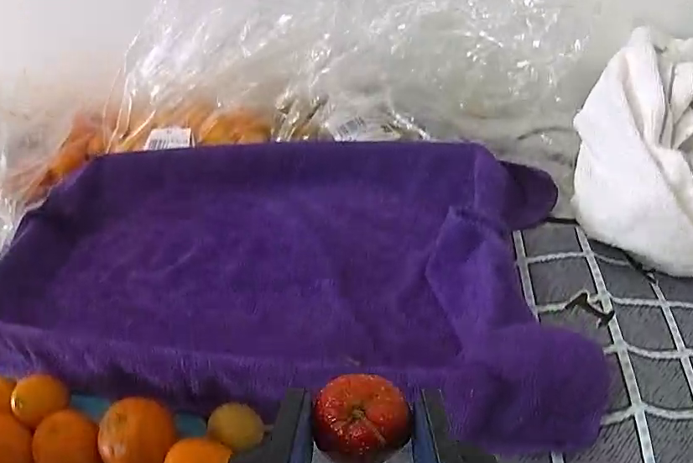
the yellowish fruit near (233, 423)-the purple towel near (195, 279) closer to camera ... The yellowish fruit
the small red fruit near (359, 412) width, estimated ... 22 mm
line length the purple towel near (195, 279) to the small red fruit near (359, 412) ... 235 mm
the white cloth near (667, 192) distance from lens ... 254 mm
